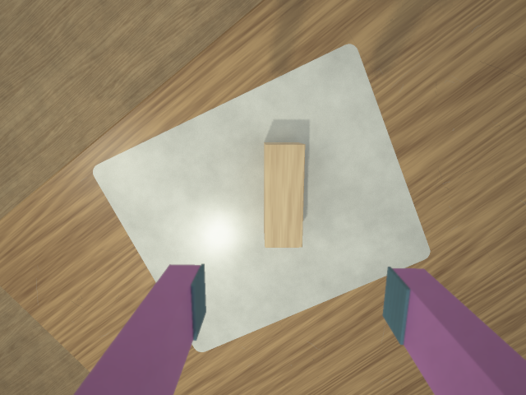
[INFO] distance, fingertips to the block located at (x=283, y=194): 17.9 centimetres
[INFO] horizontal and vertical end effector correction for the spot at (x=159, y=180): left by 12.8 centimetres, up by 0.3 centimetres
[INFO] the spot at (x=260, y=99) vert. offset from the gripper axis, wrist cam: up by 8.6 centimetres
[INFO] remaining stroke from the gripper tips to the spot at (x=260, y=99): 22.8 centimetres
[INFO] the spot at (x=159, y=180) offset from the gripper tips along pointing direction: 22.3 centimetres
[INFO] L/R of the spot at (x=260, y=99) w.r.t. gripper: left
